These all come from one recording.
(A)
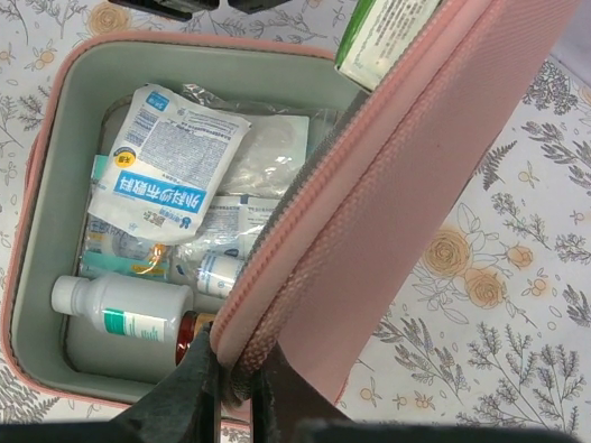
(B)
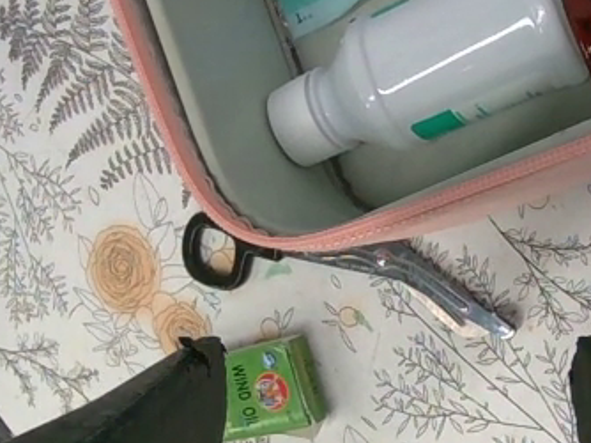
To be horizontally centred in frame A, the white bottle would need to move right.
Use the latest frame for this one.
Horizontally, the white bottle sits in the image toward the right.
